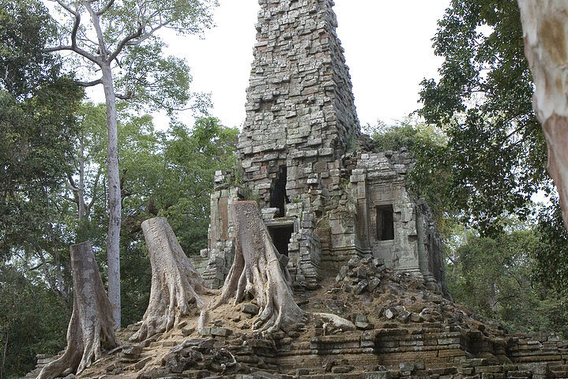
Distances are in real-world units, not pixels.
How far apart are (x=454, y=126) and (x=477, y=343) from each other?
3.50m

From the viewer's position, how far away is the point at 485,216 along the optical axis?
10.6 meters

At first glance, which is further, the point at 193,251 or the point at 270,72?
the point at 193,251

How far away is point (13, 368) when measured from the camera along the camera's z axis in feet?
65.0

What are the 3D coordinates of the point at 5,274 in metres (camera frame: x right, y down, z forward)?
(-7.21, 2.21, 18.57)

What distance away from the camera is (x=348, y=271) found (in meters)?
13.6

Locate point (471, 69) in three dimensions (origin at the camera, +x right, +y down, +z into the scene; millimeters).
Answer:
(3402, -2176, 12233)

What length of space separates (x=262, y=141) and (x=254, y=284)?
5.37 metres

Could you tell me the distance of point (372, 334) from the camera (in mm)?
10548

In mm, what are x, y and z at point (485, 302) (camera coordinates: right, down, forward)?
(6785, 3826, 22750)

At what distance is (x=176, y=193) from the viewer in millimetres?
25383

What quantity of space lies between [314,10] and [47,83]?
27.7 ft

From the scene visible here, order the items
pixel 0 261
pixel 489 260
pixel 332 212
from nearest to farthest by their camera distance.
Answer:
1. pixel 332 212
2. pixel 0 261
3. pixel 489 260

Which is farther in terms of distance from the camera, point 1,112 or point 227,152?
point 227,152

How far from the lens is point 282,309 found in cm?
1161

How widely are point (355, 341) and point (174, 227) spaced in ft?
45.4

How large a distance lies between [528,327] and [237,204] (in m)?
12.5

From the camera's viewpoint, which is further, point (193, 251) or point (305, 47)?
point (193, 251)

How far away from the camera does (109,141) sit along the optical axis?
21.6 meters

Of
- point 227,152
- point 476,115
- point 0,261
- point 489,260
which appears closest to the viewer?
point 476,115

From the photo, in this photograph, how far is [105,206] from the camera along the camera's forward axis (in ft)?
85.5

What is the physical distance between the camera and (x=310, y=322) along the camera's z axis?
38.0 feet

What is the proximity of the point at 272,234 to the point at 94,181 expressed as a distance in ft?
43.1
